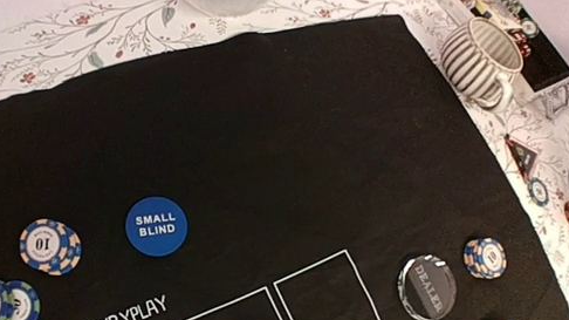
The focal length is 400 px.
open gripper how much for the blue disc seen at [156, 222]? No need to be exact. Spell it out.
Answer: Five centimetres.
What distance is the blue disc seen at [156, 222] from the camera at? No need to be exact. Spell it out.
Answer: Thirty-one centimetres.
